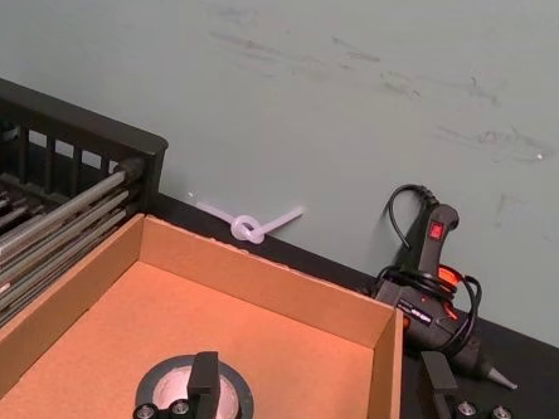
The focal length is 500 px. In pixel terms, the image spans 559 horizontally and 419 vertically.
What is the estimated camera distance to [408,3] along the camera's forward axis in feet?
1.14

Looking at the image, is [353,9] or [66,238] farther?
[353,9]

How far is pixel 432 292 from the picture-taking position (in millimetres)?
349

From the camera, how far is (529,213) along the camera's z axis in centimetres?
37.5

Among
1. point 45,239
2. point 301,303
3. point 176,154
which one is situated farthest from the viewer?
point 176,154

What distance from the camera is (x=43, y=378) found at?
10.59 inches

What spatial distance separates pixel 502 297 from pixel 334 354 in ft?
0.55

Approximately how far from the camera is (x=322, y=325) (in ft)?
1.17

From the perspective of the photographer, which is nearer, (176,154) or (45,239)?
(45,239)

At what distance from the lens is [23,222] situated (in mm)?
382

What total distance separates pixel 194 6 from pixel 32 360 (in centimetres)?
28.3

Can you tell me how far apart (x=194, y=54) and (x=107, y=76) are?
91 millimetres

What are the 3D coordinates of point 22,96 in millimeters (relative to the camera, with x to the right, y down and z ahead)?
(-189, -83, 374)

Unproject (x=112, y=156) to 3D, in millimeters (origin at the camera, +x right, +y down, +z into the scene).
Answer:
(-117, -37, 355)

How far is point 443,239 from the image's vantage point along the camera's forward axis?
14.43 inches

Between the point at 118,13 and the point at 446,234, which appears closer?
the point at 446,234

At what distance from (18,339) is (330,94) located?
0.27 metres

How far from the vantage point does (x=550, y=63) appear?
33.3cm

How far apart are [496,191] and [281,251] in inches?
7.31

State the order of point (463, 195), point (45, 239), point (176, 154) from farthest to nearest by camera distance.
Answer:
point (176, 154) → point (463, 195) → point (45, 239)

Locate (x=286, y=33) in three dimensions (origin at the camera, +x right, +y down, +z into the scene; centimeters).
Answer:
(0.6, -13.6, 38.3)

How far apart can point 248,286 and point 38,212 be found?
0.565 feet

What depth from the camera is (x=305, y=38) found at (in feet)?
1.25
